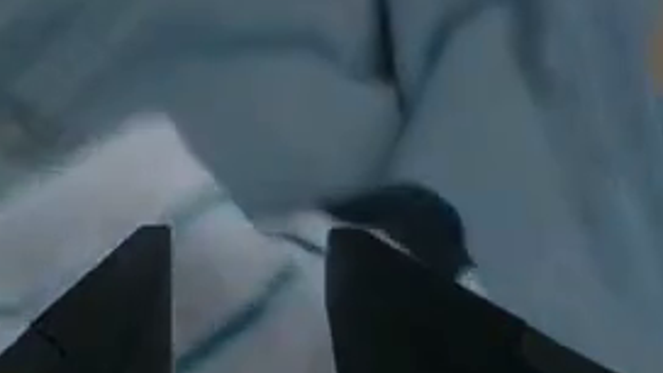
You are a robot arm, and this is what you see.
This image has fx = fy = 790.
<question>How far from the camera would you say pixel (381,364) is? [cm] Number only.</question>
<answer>8.9</answer>
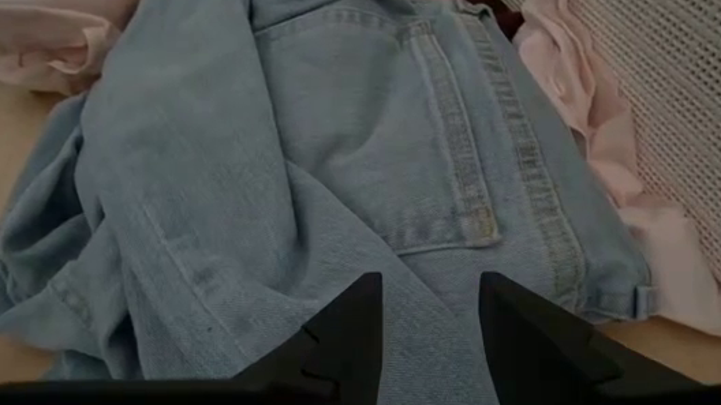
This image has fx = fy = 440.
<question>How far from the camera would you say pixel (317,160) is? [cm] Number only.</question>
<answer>20.9</answer>
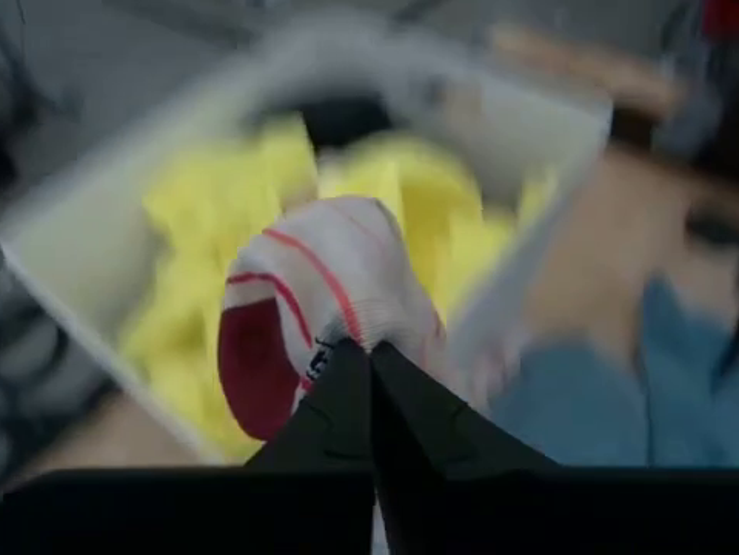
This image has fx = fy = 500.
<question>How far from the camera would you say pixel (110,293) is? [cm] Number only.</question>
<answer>41.3</answer>
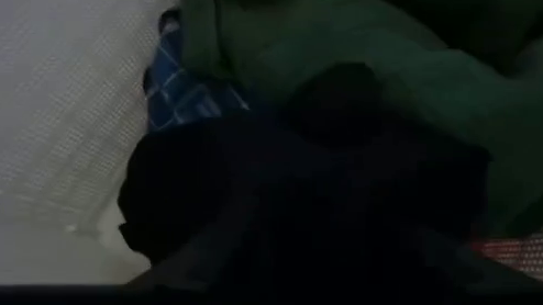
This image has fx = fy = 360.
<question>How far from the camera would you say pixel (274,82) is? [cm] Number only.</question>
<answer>16.2</answer>
